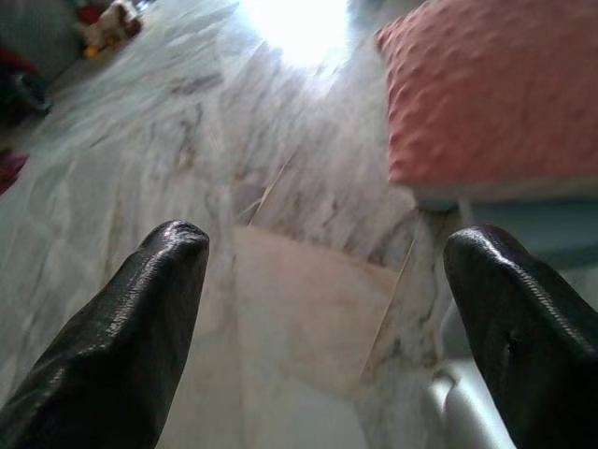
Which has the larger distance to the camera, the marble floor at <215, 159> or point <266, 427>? the marble floor at <215, 159>
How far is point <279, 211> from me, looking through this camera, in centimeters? approx. 80.8 centimeters
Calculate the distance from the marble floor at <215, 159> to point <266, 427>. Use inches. approx. 24.4 inches
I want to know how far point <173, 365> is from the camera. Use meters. approx. 0.078 meters
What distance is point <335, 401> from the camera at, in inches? approx. 22.5 inches
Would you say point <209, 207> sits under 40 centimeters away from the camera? no
